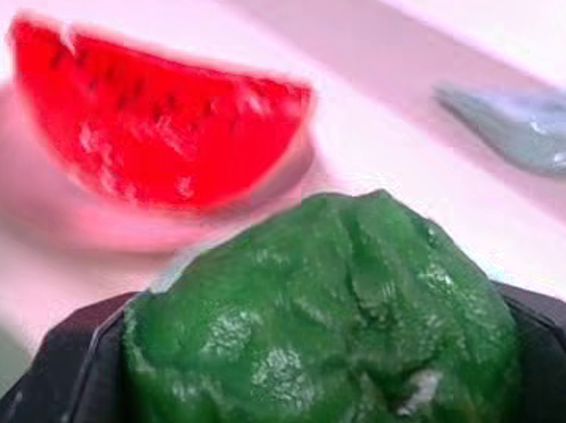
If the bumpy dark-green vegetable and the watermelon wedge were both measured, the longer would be the watermelon wedge.
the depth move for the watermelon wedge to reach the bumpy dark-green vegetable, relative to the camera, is closer
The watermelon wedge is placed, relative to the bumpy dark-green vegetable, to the left in this shot.
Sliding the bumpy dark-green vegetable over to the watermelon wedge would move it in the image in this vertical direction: up.
